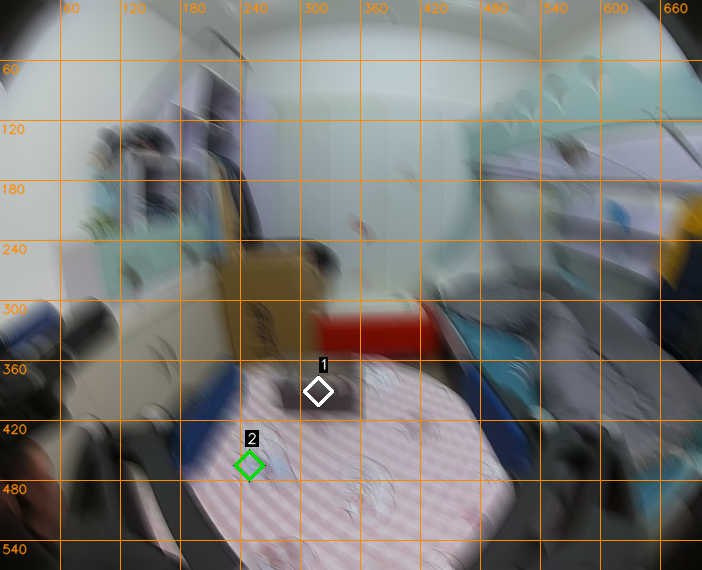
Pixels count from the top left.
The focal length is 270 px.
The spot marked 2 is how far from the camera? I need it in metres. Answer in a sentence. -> The distance between the lens and the spot marked 2 is 0.32 meters.
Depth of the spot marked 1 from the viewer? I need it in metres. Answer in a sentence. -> In camera coordinates, the spot marked 1 has a depth of 0.42 meters.
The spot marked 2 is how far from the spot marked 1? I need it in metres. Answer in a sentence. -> The real-world distance between the spot marked 1 and the spot marked 2 is approximately 0.17 meters.
